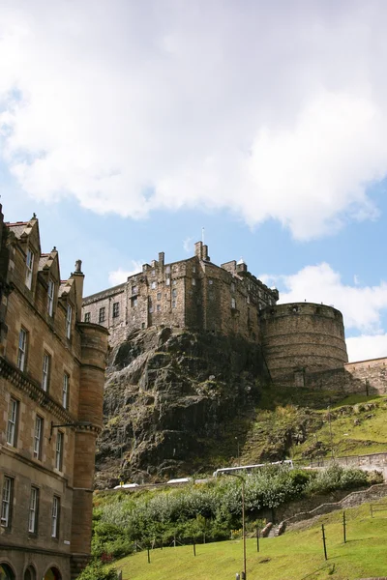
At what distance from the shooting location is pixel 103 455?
252ft

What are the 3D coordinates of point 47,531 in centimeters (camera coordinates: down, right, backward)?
(827, -499, -2455)

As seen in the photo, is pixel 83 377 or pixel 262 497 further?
pixel 262 497

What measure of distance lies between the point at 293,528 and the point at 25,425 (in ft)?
105

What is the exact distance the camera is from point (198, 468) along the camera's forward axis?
2874 inches

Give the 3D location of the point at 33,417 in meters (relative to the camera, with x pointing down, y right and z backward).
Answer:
(4.25, -5.35, -23.94)

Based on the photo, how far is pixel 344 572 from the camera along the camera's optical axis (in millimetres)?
31203

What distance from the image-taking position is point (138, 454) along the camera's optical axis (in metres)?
73.9

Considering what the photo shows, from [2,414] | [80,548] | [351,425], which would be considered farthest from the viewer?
[351,425]

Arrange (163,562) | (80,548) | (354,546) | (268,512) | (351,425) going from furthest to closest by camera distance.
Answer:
(351,425) → (268,512) → (163,562) → (354,546) → (80,548)

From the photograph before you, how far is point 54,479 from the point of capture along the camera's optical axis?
25.6 metres

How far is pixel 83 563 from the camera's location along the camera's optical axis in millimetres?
27047

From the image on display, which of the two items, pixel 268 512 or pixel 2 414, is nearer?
pixel 2 414

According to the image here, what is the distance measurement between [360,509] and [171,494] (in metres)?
18.6

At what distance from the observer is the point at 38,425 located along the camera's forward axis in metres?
24.8

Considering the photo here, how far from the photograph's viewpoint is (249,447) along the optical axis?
7594cm

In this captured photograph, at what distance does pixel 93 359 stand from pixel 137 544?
29027mm

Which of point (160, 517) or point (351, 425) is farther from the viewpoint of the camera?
point (351, 425)

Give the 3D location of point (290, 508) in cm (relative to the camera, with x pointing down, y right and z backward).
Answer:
(1703, 756, -5572)

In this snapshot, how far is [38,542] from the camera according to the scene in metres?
23.5

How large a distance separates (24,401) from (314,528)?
30225 mm

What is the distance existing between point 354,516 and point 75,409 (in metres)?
26.2

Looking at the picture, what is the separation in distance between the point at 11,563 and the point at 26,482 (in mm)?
2506
